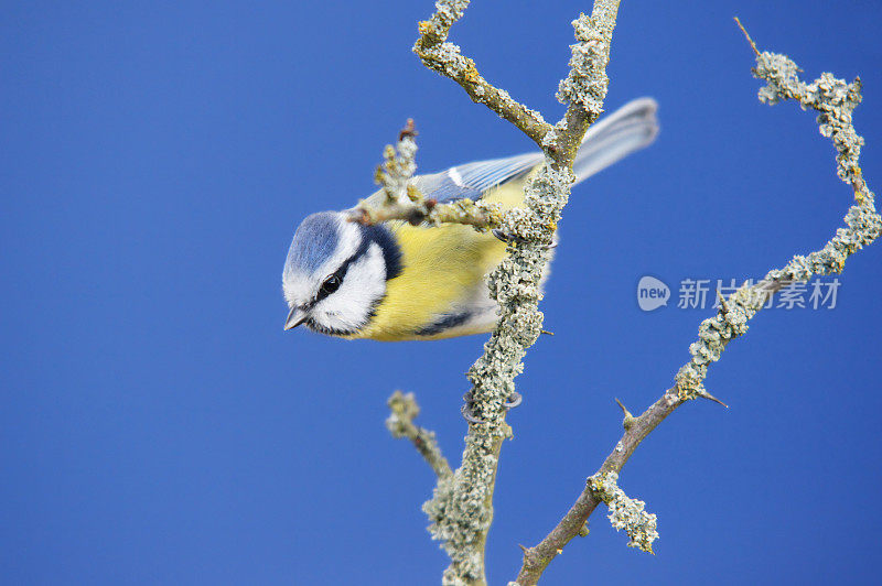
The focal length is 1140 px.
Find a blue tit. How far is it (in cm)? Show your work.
Position in the image: (428, 257)
Endpoints: (286, 326), (656, 121)
Apparent span = sqrt((656 - 286)^2 + (326 - 121)^2) = 423 px
Real span: about 11.3 cm
Distance from the camera = focal length * real span / apparent span = 1140 * 11.3 / 423 = 30.5 cm
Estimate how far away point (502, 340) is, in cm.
26.5
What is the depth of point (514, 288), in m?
0.260
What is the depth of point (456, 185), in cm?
32.4
